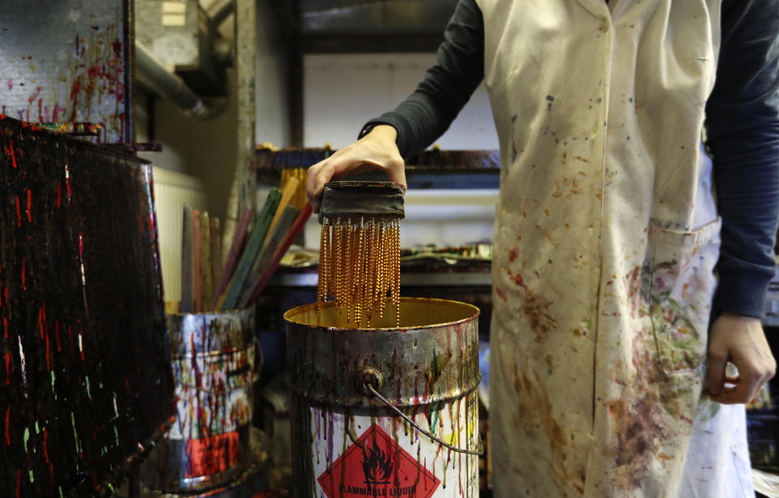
Say the depth of the apron pocket. Answer in a sentence.
=> The distance between the lens and the apron pocket is 86.7 cm.
What depth does the camera see the white radiator at? Answer in a sentence.
=> The depth of the white radiator is 181.2 cm.
Camera-to-colored wooden stick near 251,251 range? Answer in a sentence.
=> The colored wooden stick near 251,251 appears at a camera distance of 127.3 cm.
How far are the apron pocket near 682,293 and the surface at 5,176 from each other? Answer in a sentence.
=> The vector from the apron pocket near 682,293 to the surface at 5,176 has a length of 90.9 cm.
Is the surface at 435,98 less than 300 cm out from the lens?
=> Yes
Tell me which of the surface at 698,417 and the surface at 5,176 sits nearer to the lens. Answer in a sentence.
=> Checking the surface at 698,417 against the surface at 5,176, the one with less depth is the surface at 5,176.
